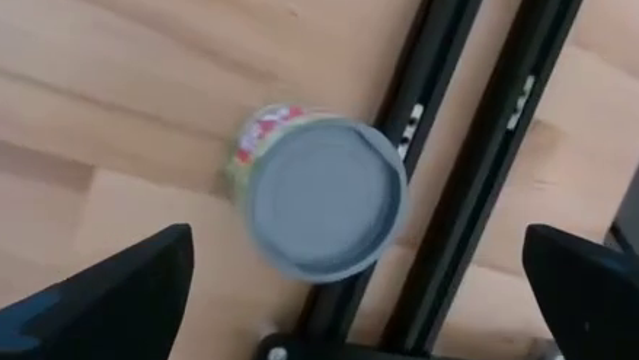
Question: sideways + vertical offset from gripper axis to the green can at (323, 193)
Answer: Left: 0.010 meters / down: 0.025 meters

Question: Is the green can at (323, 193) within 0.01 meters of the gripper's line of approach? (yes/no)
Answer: No

